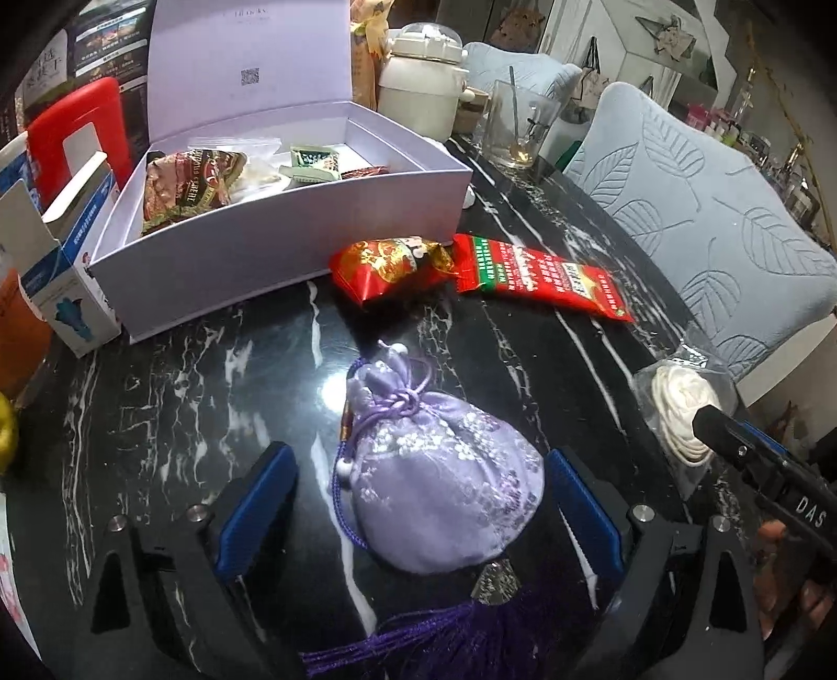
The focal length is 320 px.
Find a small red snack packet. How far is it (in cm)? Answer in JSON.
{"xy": [370, 270], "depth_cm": 14.3}
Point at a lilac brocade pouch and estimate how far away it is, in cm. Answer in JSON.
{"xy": [445, 483], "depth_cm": 8.6}
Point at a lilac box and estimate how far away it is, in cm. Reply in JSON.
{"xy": [199, 265], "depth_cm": 12.8}
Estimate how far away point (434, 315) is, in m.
0.176
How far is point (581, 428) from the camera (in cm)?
14.8
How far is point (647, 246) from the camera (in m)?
0.332
